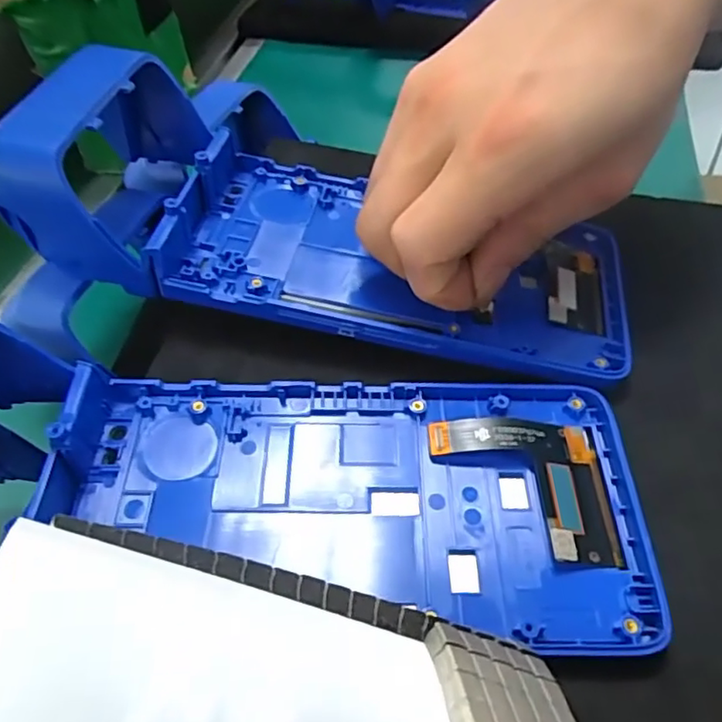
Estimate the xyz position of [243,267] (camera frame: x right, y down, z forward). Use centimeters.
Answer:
(-4.1, -3.3, 21.6)

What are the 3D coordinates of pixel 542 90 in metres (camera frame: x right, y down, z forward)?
(0.049, -0.073, 0.165)

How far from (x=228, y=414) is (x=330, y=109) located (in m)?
0.287

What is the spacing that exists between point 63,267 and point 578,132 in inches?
6.75

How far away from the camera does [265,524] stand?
17.1cm

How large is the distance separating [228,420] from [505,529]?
89 mm

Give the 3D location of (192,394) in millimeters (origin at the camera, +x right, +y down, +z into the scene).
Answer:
(-54, 11, 197)

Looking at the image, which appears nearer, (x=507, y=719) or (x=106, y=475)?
(x=507, y=719)

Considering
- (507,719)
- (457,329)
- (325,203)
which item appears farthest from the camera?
(325,203)

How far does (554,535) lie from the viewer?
0.548 ft

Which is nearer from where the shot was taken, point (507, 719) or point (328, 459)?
point (507, 719)

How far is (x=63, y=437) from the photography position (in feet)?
0.558

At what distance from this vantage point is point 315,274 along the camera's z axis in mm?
224

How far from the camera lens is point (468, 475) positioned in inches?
7.18

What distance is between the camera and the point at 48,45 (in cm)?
30.9

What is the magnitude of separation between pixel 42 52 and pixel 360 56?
22.0 cm

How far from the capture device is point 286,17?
1.516 ft

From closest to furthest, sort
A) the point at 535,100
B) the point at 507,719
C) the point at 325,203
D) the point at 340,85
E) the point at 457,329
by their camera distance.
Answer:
the point at 507,719, the point at 535,100, the point at 457,329, the point at 325,203, the point at 340,85

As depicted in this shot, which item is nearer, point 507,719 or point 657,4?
point 507,719

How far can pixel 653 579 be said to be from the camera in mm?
165

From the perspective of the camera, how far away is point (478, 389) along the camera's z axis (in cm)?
19.8

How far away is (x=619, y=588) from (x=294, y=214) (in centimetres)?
17.0

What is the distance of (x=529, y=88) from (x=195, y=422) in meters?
0.137
